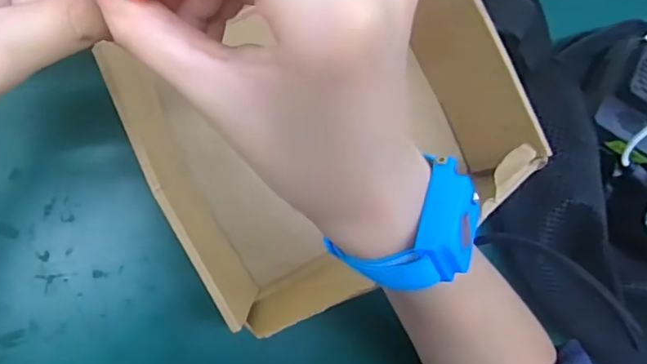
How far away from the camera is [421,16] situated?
37.2cm

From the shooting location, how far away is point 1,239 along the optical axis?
285 millimetres

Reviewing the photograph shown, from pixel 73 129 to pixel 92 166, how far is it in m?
0.026

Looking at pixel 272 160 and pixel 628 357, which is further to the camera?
pixel 628 357

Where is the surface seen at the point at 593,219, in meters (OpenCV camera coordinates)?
(0.174, 0.026, 0.375)

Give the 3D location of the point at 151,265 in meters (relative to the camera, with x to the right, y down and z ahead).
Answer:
(-0.109, 0.053, 0.311)

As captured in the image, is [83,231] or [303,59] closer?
[303,59]

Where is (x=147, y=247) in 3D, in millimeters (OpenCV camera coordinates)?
(-112, 42, 311)

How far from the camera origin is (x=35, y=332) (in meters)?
0.284

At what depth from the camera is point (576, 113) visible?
1.290 feet

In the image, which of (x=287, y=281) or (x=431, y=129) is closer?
(x=287, y=281)

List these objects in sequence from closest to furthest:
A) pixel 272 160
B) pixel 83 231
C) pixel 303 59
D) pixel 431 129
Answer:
pixel 303 59 < pixel 272 160 < pixel 83 231 < pixel 431 129

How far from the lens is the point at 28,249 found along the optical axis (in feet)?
0.951

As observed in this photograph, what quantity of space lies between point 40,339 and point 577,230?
354 millimetres

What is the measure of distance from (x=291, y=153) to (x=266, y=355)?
8.69 inches

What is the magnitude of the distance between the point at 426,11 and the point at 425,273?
229 millimetres

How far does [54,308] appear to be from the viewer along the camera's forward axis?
0.290 m

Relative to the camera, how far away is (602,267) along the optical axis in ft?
1.232

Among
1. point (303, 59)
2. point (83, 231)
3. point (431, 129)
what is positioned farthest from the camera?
point (431, 129)

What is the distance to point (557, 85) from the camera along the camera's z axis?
0.401m

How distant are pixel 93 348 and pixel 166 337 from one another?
45 millimetres

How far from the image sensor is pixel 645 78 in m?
0.400

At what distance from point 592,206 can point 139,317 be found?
0.305 meters
